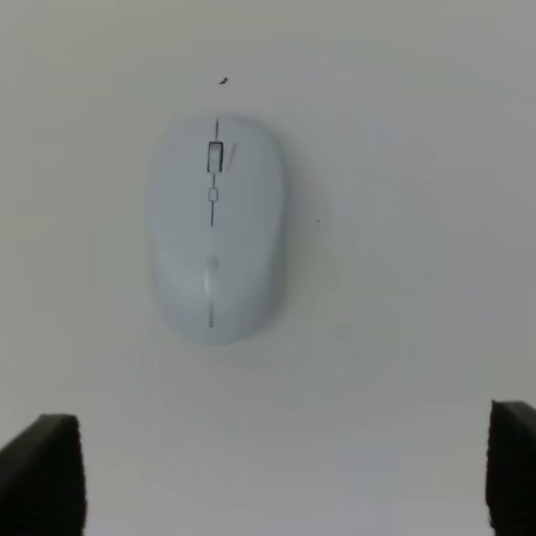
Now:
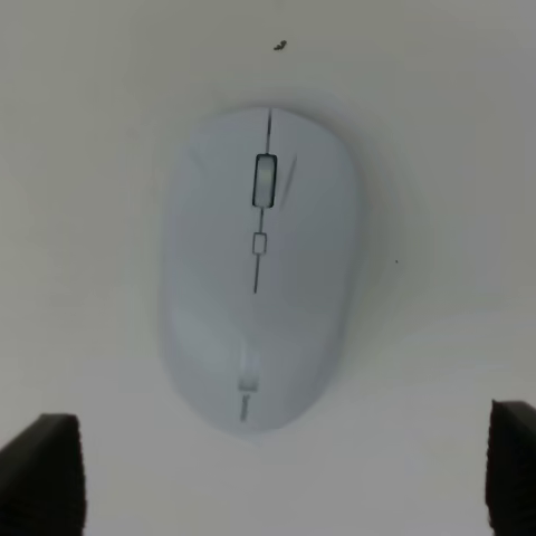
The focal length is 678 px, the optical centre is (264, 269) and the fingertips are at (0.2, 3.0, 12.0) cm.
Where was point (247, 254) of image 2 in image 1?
[204, 202]
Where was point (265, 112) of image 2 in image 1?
[213, 118]
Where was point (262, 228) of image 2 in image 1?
[215, 185]
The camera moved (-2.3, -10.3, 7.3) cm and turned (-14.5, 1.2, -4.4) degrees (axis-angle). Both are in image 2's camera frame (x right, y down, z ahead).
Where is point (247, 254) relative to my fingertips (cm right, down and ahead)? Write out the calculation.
In image 1: (204, 202)
Lens distortion: small
With the camera's turn undone = (204, 202) rotated by (14.5, -1.2, 4.4) degrees = (198, 15)
Shift in y = 15 - 254 = -239 px
Pixels from centre = 15 - 269 = -254 px
Depth = (focal length * move down - pixels from centre * move ahead) / shift = (678 * (-10.3) - (-254) * 7.3) / (-239) = (-6983.4 - (-1854.2)) / (-239) = -5129.2 / (-239) = 21.5 cm
Right of the camera = (x - centre x) * depth / focal length = (247 - 264) * 21.5 / 678 = -0.5 cm
Down from the camera = (y - centre y) * depth / focal length = (254 - 269) * 21.5 / 678 = -0.5 cm
From the fingertips = (right, down, depth) - fingertips = (-0.5, -0.5, 21.5) - (0.2, 3.0, 12.0) = (-0.7, -3.5, 9.5) cm
Between the fingers? no
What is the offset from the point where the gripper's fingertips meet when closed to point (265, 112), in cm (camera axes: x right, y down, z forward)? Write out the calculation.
In image 1: (213, 118)
Lens distortion: small
With the camera's turn undone = (213, 118) rotated by (14.5, -1.2, 4.4) degrees = (213, -82)
Shift in y = -82 - 112 = -194 px
Pixels from centre = -82 - 269 = -351 px
Depth = (focal length * move down - pixels from centre * move ahead) / shift = (678 * (-10.3) - (-351) * 7.3) / (-194) = (-6983.4 - (-2562.3)) / (-194) = -4421.1 / (-194) = 22.8 cm
Right of the camera = (x - centre x) * depth / focal length = (265 - 264) * 22.8 / 678 = 0.0 cm
Down from the camera = (y - centre y) * depth / focal length = (112 - 269) * 22.8 / 678 = -5.3 cm
From the fingertips = (right, down, depth) - fingertips = (0.0, -5.3, 22.8) - (0.2, 3.0, 12.0) = (-0.2, -8.3, 10.8) cm
Between the fingers? no
